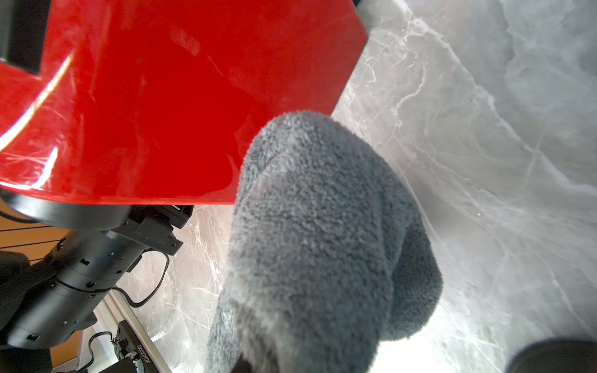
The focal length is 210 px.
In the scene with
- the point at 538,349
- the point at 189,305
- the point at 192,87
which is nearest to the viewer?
the point at 192,87

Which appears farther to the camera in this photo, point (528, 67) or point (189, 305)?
point (189, 305)

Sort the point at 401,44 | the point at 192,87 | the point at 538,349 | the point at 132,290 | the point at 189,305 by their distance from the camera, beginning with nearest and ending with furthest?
the point at 192,87
the point at 538,349
the point at 401,44
the point at 189,305
the point at 132,290

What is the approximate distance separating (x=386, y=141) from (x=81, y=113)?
196mm

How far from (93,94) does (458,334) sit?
253mm

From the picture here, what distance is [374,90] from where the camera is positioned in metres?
0.192

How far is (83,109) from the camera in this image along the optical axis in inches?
3.14

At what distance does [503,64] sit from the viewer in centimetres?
14.7

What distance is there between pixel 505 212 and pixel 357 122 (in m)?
0.125

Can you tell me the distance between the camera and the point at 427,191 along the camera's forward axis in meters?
0.168

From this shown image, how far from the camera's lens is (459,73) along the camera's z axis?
6.30 inches

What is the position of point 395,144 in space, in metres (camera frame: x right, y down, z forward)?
(0.089, -0.031, 0.182)

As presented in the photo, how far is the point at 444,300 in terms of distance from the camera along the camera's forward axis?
0.160 metres

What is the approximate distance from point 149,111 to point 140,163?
0.024 m

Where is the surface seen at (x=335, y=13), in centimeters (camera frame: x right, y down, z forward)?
(3.1, -11.5, 15.2)

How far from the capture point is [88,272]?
0.176m

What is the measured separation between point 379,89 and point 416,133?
0.166ft

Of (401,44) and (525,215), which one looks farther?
(401,44)

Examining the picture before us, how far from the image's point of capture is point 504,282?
14.3 centimetres

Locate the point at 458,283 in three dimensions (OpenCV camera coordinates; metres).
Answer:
(0.124, 0.070, 0.156)

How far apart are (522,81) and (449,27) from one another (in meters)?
0.064

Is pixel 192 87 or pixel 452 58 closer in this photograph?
pixel 192 87

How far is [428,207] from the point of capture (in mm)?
168
